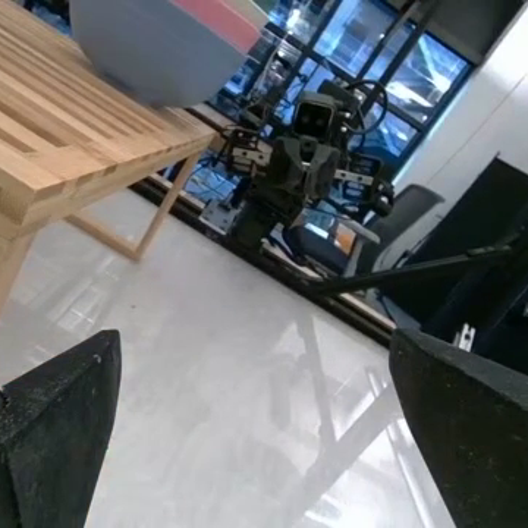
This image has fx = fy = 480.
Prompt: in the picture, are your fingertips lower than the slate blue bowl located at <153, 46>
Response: Yes

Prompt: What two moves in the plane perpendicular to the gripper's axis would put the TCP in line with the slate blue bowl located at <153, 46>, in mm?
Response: Left by 56 mm, then up by 90 mm

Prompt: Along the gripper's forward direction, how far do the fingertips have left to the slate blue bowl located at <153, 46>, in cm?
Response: 28 cm

